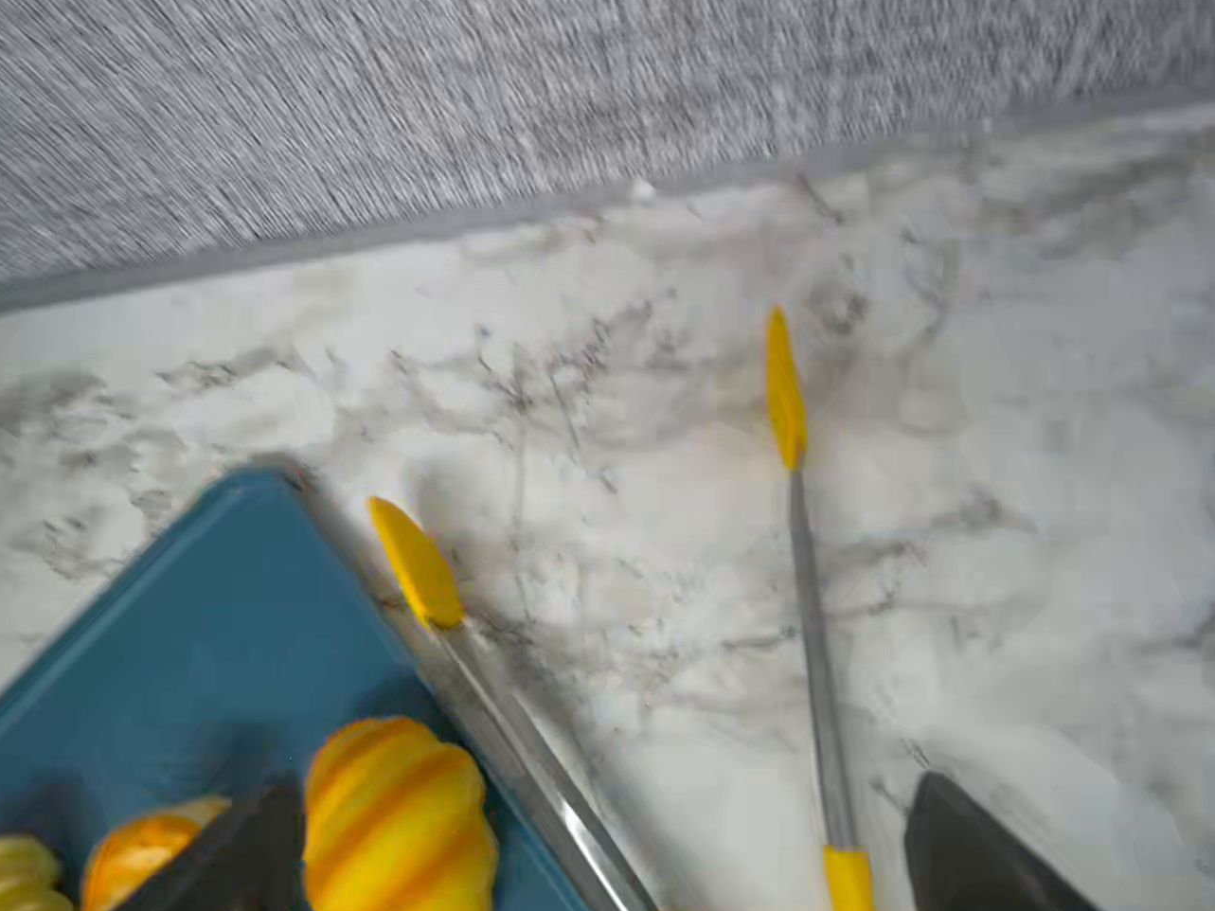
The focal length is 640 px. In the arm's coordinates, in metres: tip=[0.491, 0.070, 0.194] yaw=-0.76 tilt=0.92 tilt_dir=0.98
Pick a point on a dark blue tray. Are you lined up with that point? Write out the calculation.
Dark blue tray: at (231, 652)
Going straight down, the gripper lands at: (700, 794)
Gap right in the picture ≈ -0.224 m
Gap up in the picture ≈ 0.053 m
Picture right, in the arm's axes = (cos(yaw), sin(yaw)) = (cos(-0.76), sin(-0.76)) = (0.725, -0.689)
Picture up, in the arm's axes = (-sin(yaw), cos(yaw)) = (0.689, 0.725)
Move = gap right × picture right + gap up × picture up = -0.224 × (0.725, -0.689) + 0.053 × (0.689, 0.725) = (-0.126, 0.193) m
Goal = tip + move = (0.491, 0.070) + (-0.126, 0.193) = (0.365, 0.263) m
Distance to move = √((-0.126)² + 0.193²) = 0.230 m
Lined up (within 0.02 m)? 0.230 ≥ 0.02, so no
